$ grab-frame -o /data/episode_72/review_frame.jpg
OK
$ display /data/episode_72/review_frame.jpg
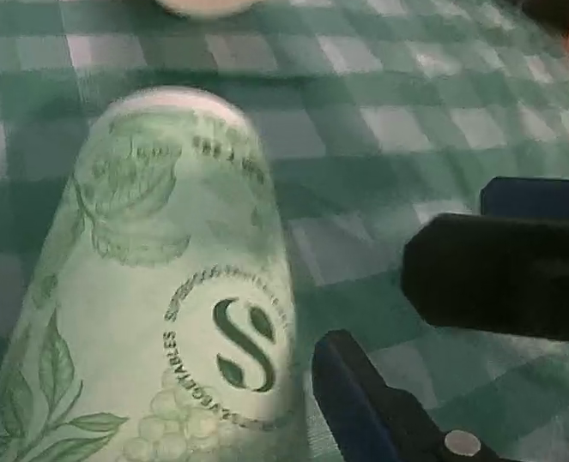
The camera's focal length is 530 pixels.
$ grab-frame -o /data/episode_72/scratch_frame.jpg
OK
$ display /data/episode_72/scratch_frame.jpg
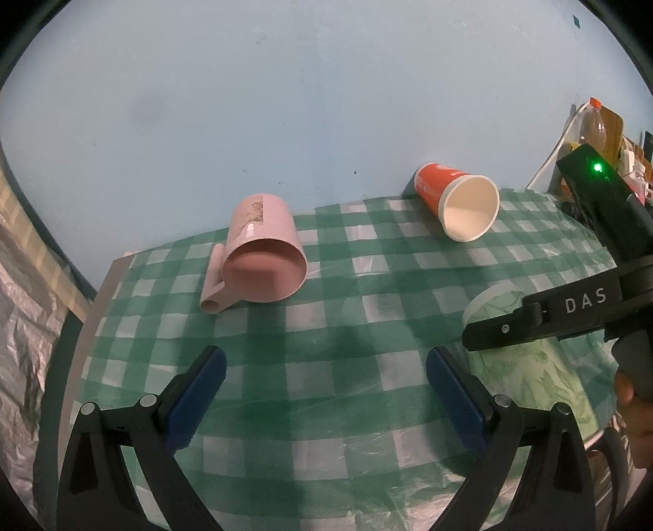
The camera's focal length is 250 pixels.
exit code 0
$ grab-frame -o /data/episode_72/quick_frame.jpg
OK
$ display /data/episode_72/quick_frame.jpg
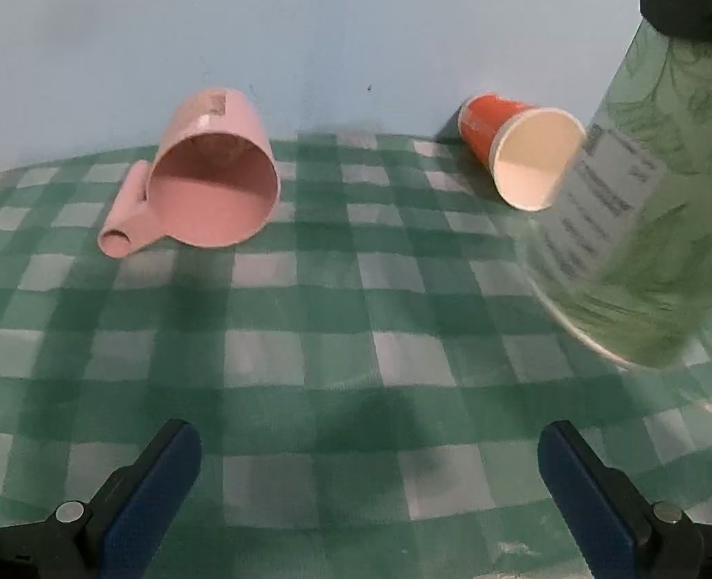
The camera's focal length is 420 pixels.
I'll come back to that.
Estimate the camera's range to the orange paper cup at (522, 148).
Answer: About 34.1 cm.
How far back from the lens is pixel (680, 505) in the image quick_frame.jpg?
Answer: About 14.5 cm.
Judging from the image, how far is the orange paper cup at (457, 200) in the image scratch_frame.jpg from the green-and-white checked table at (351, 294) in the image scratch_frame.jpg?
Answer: About 21.2 cm.
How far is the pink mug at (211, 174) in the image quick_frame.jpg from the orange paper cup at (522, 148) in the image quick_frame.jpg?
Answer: About 26.0 cm.
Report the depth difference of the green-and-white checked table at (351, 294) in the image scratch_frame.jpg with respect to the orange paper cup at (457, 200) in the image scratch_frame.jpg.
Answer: About -7.0 cm.
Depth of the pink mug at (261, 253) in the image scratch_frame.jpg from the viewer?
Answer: About 26.7 cm.
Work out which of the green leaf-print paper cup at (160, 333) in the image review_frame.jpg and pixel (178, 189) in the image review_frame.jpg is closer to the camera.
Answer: The green leaf-print paper cup at (160, 333) in the image review_frame.jpg.
